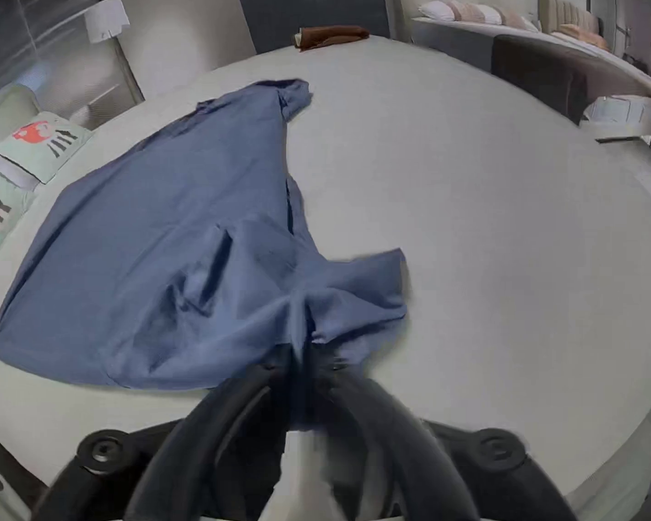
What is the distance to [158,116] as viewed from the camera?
578 mm

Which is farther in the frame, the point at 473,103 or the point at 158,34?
the point at 158,34

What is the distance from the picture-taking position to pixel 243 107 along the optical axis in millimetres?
352

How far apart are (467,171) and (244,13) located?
2.855 metres

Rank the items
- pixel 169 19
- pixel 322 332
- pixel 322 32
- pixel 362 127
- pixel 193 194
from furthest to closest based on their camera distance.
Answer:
pixel 169 19 > pixel 322 32 > pixel 362 127 > pixel 193 194 > pixel 322 332

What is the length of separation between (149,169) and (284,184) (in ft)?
0.793

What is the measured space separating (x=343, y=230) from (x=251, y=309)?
0.302 ft

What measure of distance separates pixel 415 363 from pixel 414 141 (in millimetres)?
223

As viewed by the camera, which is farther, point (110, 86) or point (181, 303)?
point (110, 86)

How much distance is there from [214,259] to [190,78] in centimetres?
296.8

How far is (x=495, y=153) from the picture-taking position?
0.224m

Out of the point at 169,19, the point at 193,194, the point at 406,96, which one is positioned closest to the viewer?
the point at 193,194

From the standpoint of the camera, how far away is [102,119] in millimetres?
1445

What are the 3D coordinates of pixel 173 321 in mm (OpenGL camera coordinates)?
(-93, -40, -141)

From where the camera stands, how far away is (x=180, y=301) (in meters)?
0.147

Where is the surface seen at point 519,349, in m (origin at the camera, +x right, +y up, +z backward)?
(0.112, -0.054, -0.120)

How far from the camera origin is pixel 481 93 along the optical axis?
1.046 feet

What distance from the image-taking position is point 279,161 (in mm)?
253

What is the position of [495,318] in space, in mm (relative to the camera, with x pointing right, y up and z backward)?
(103, -37, -135)

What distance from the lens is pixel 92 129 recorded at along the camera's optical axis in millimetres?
1347

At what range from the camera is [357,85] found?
0.383 meters

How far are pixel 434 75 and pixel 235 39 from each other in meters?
2.592

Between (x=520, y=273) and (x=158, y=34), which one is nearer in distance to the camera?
(x=520, y=273)
